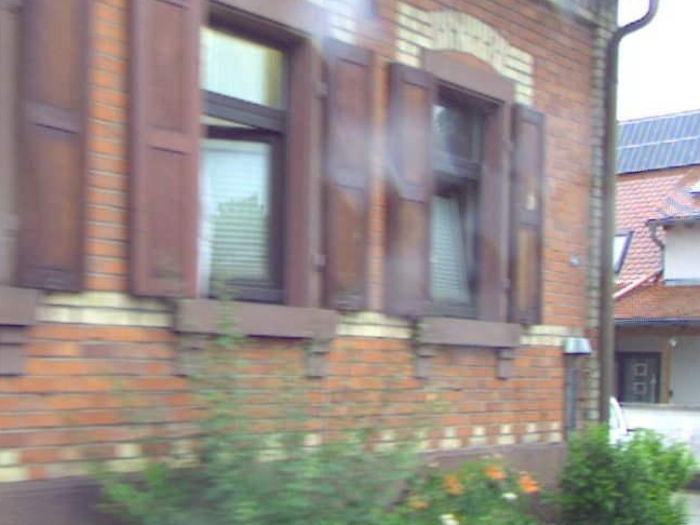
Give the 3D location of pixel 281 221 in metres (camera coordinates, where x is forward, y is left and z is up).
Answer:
(6.55, 0.41, 0.24)

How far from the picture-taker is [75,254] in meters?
4.88

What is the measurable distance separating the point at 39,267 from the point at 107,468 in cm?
101

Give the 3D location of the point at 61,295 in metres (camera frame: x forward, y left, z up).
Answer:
(4.87, 1.32, -0.13)

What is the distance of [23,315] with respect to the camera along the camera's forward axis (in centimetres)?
459

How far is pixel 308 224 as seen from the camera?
6.47 metres

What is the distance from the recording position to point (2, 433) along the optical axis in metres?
4.53

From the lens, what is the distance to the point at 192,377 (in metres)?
5.07

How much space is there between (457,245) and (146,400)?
12.2 ft

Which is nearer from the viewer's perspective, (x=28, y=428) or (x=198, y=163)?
(x=28, y=428)

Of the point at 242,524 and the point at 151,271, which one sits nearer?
the point at 242,524

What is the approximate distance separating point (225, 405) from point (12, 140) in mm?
1489

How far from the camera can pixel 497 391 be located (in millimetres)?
8186

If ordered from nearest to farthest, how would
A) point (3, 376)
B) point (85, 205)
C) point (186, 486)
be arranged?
1. point (3, 376)
2. point (85, 205)
3. point (186, 486)

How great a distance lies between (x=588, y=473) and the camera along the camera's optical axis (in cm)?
807

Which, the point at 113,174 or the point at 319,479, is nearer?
the point at 319,479

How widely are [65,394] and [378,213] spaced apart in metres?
2.80

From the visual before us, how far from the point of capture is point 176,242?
5.45 m

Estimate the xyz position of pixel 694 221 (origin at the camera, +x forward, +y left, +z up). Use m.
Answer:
(26.29, -7.21, 0.73)

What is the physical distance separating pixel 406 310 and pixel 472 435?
1.19 metres

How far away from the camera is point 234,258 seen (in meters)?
6.41

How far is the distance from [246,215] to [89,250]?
63.7 inches

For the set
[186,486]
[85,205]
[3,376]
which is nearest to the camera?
[3,376]
